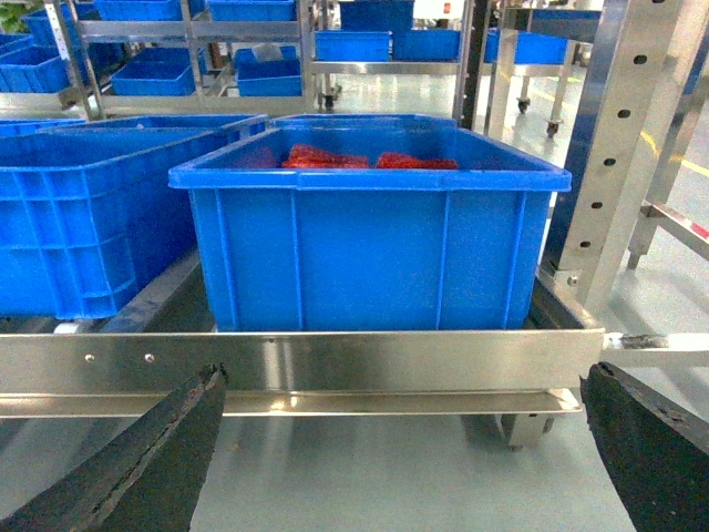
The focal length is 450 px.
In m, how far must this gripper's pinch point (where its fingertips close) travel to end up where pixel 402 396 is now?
0.369

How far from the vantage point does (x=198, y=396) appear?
0.276ft

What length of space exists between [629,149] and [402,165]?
1.156 feet

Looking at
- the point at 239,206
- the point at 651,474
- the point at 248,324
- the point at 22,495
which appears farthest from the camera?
the point at 22,495

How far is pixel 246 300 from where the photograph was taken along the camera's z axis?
1.412 ft

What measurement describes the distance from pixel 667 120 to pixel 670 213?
77.6 centimetres

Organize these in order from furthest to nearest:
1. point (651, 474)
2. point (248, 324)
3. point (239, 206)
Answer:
point (248, 324)
point (239, 206)
point (651, 474)

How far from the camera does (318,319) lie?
43.8cm

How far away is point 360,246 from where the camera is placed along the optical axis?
40.2 centimetres

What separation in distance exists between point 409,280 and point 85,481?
36.4 cm

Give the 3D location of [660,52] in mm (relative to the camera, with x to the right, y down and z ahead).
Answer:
(279, -210, 412)

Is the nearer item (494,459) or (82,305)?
(82,305)

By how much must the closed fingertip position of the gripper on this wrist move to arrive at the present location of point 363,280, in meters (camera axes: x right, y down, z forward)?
(-0.007, -0.019, 0.317)

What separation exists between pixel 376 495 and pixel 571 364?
15.02 inches

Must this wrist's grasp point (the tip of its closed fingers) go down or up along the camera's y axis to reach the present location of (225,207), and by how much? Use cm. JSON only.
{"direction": "up", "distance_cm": 8.3}

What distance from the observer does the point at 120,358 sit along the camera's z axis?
429mm

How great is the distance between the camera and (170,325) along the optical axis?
0.468m

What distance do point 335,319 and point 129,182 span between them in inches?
10.69

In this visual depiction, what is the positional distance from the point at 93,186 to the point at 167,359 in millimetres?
181

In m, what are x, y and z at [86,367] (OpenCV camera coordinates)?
(-0.271, 0.090, 0.435)

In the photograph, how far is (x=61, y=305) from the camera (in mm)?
465

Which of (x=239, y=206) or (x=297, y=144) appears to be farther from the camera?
(x=297, y=144)

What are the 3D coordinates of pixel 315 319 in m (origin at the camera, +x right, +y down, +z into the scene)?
(-0.046, 0.043, 0.438)

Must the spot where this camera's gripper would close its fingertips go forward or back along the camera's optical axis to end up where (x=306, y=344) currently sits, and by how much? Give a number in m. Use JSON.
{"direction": "forward", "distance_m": 0.317}

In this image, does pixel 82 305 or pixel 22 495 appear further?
pixel 22 495

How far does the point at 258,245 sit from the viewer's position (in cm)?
40.4

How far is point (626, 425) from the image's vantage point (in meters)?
0.086
